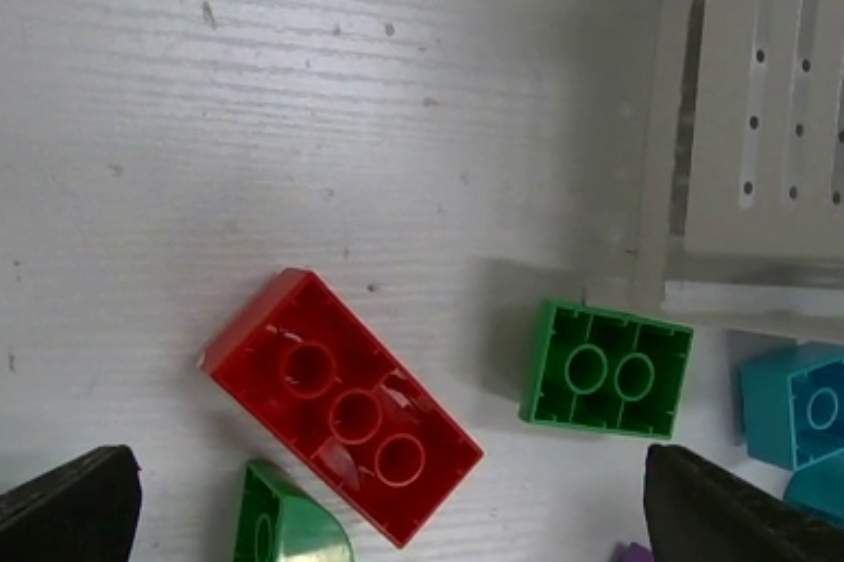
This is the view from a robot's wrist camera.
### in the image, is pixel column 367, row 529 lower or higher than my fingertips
lower

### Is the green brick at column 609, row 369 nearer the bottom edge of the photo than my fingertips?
no

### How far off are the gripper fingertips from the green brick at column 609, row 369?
~97 millimeters

